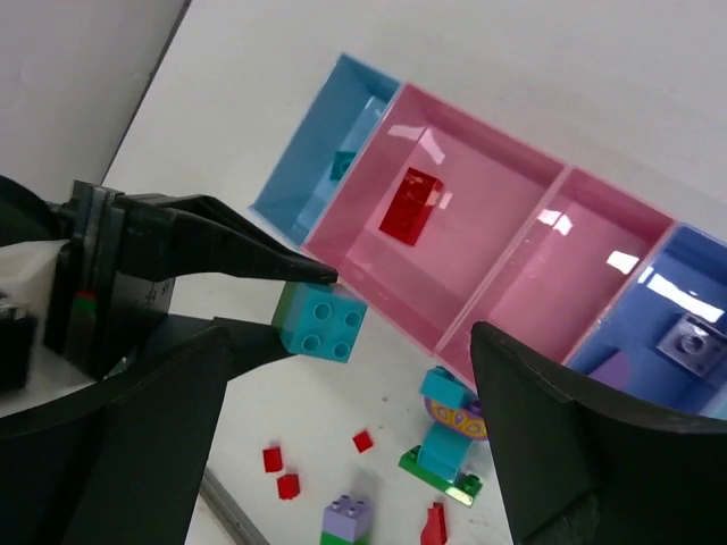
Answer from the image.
- depth at the surface at (128, 186): 62.4 cm.
- the surface at (42, 83) z-depth: 60.7 cm.
- the surface at (543, 170) depth value: 34.6 cm.
